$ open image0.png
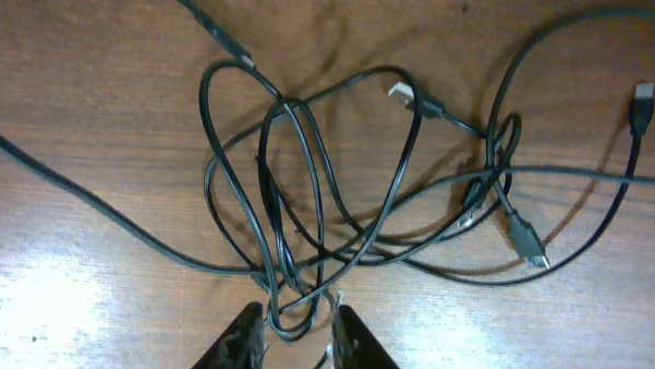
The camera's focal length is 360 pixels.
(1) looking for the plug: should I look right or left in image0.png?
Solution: Right
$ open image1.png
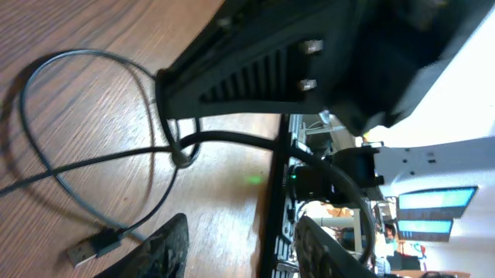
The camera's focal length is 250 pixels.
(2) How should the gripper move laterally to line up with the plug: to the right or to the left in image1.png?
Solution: Left
